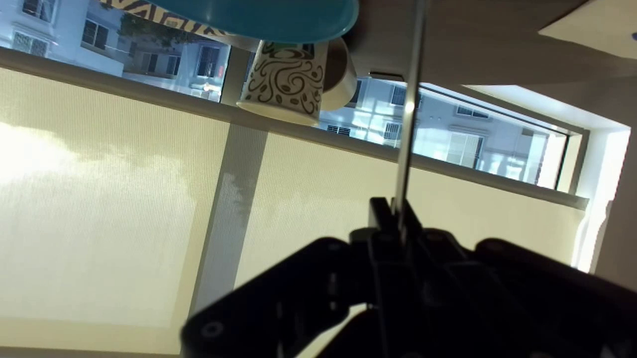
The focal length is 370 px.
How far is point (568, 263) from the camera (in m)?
1.191
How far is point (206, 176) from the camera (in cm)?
84.8
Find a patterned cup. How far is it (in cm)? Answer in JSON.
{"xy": [281, 93], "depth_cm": 33.4}
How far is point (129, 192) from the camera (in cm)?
80.5
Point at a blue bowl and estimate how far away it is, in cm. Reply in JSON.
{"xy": [295, 21], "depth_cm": 26.7}
